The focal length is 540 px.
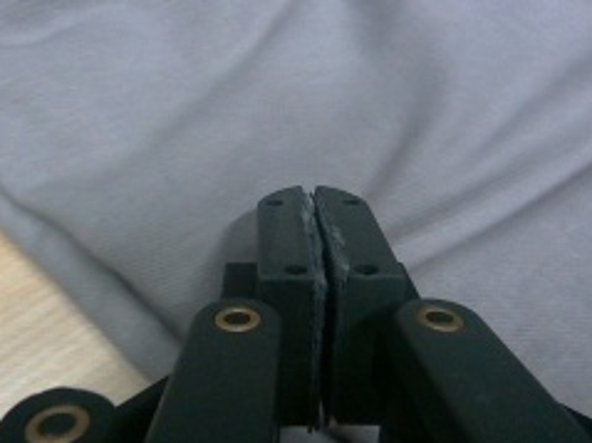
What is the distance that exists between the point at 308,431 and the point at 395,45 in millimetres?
98

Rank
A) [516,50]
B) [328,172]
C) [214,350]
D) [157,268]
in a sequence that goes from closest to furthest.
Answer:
[214,350] < [157,268] < [328,172] < [516,50]

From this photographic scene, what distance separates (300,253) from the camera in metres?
0.082

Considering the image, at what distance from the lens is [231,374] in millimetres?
61

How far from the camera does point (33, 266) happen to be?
0.106 m

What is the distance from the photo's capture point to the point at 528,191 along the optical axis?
0.381 feet

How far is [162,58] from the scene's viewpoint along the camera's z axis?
0.129m

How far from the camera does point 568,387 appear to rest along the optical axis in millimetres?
99

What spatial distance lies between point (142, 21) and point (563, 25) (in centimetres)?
11.3

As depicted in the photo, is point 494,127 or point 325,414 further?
point 494,127

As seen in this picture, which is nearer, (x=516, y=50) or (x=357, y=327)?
(x=357, y=327)

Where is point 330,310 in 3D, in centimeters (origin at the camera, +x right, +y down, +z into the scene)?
(0.5, 1.3, 8.0)

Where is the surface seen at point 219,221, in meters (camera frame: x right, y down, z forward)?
(-0.015, 0.000, 0.103)

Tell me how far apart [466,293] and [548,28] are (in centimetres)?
8.7

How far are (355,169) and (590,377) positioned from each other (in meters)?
0.059

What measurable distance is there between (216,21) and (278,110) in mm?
34

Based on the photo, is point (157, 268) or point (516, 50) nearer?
point (157, 268)

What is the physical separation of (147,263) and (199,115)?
0.131ft

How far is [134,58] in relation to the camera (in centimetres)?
12.7

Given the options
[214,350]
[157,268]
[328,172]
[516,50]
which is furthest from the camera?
[516,50]

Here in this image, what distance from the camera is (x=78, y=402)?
0.060m

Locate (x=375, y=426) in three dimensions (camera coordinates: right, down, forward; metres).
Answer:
(0.012, 0.033, 0.087)

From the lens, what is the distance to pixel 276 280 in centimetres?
7.6
